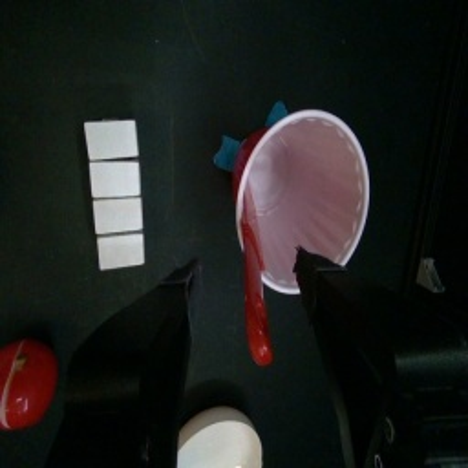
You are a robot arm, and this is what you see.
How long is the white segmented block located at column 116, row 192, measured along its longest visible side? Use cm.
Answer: about 3.6 cm
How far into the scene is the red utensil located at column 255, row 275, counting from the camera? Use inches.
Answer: about 5.9 in
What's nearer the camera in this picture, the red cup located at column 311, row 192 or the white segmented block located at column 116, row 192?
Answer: the white segmented block
